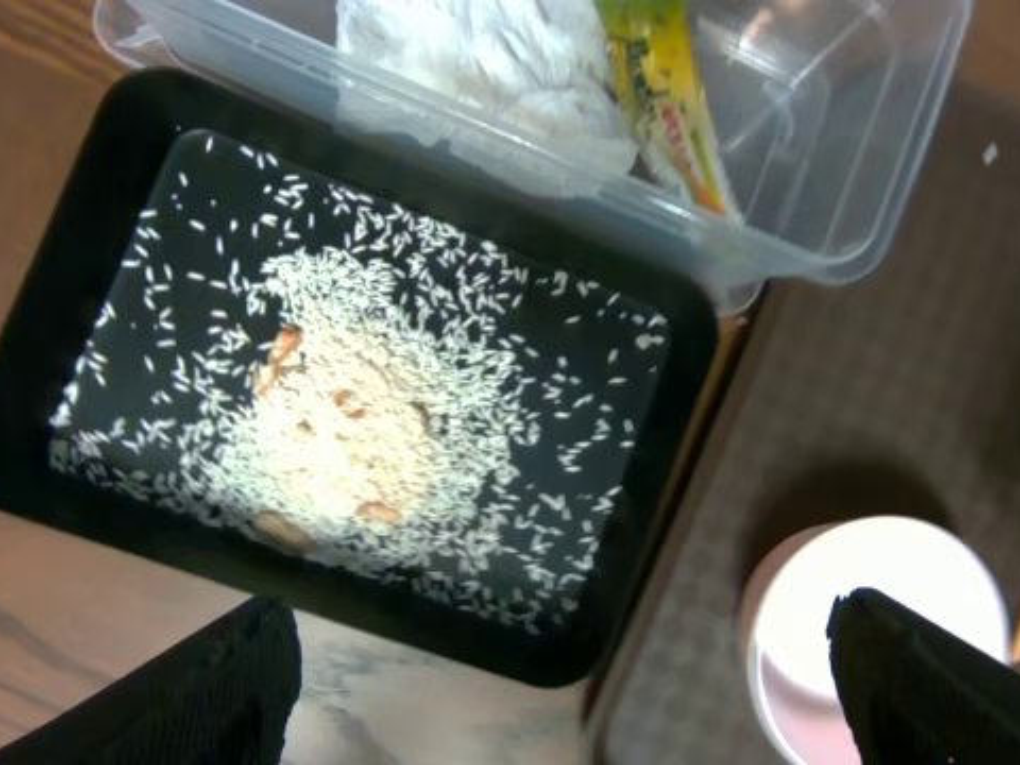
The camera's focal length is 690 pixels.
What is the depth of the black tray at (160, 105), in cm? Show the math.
Physical size ≈ 27.6 cm
Edge pixels: (31, 271), (665, 479)
Size in the image = √((665 - 31)² + (479 - 271)²) = 667 px
Depth = focal length × physical size / size in the image = 690 × 27.6 / 667 = 28.6 cm
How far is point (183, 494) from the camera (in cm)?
31.0
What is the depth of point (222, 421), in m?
0.312
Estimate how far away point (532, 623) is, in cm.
32.8
